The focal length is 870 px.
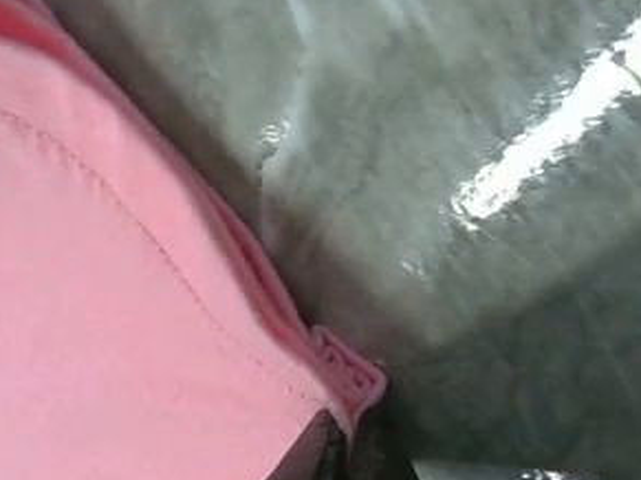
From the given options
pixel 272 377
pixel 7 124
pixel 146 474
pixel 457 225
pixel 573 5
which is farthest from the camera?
pixel 146 474

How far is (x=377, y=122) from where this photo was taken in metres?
0.119

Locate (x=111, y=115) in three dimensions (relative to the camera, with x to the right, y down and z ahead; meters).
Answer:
(-0.035, -0.021, 0.151)

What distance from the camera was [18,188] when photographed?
184mm

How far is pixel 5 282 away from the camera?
0.672 feet

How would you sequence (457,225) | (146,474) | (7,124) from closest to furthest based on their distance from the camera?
(457,225)
(7,124)
(146,474)

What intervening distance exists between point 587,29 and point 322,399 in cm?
7.3

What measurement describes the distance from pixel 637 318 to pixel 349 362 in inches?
2.07

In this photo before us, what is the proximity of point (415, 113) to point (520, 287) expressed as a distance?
2.7cm

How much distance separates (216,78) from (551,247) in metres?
0.059

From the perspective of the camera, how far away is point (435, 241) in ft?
0.398

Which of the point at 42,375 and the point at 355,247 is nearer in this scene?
the point at 355,247

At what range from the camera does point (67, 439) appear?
220mm

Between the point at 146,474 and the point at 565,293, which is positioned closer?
the point at 565,293

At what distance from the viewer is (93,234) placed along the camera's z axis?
0.564 feet

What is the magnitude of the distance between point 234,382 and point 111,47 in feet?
0.203

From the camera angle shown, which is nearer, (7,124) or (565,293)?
(565,293)

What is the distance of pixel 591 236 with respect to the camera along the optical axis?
0.104m

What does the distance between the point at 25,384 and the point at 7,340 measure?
13 mm

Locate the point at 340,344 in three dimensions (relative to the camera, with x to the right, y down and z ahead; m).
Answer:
(0.003, 0.017, 0.143)

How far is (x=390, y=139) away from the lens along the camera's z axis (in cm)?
11.9

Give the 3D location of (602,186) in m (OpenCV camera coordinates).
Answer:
(0.033, -0.006, 0.100)

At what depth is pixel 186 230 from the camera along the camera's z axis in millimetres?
149
